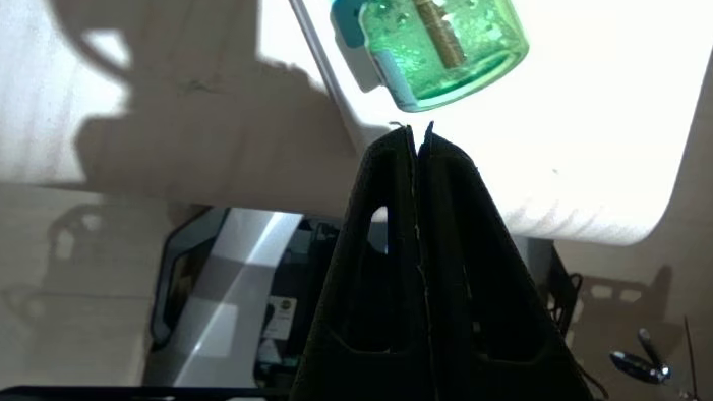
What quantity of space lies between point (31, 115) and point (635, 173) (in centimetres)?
26.7

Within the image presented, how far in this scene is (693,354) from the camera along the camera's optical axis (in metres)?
1.25

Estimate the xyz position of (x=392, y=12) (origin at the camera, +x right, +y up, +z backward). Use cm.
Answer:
(1.0, 5.3, -18.4)

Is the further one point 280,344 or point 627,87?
point 280,344

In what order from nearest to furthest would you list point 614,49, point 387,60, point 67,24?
point 387,60
point 67,24
point 614,49

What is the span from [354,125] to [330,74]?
0.074ft

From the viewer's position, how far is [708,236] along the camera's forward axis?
3.777 feet

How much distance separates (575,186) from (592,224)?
24 mm

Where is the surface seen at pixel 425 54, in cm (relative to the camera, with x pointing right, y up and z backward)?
(1.9, 4.1, -18.5)

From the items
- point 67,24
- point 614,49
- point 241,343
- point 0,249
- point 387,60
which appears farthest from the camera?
point 0,249

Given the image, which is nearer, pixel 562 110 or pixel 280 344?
pixel 562 110

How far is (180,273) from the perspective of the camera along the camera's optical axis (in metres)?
0.87

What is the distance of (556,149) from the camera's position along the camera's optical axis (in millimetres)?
304

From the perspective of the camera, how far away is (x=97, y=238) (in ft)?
3.00

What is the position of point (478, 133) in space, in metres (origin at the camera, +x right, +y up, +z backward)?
(0.054, 0.030, -0.293)

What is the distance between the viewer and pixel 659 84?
305 millimetres

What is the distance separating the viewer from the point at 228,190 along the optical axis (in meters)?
0.28

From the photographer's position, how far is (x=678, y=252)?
3.786ft

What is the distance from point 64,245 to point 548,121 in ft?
2.59

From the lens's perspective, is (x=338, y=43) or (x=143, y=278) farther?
(x=143, y=278)

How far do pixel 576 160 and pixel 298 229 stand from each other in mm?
486

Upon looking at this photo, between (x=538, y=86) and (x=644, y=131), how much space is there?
0.06m

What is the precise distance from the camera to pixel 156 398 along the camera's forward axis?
1.343 ft
